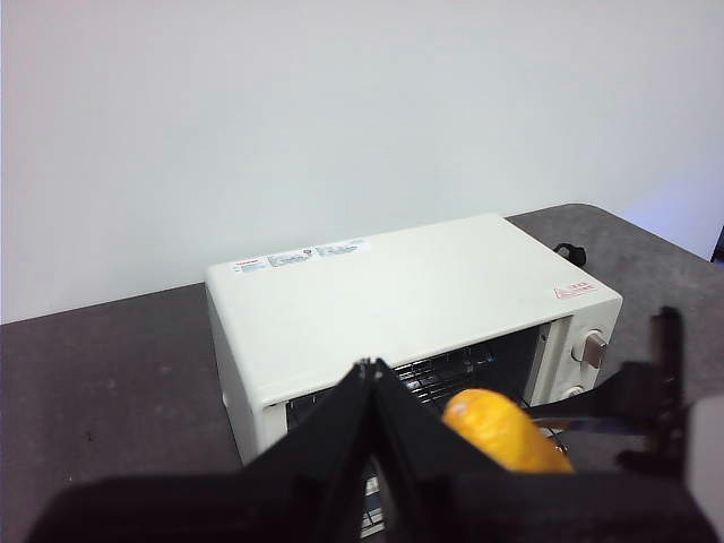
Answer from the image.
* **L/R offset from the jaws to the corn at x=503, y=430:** Right by 6.8 cm.
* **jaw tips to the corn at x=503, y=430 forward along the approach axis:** 11.7 cm.
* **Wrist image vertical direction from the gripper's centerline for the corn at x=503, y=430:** Down.
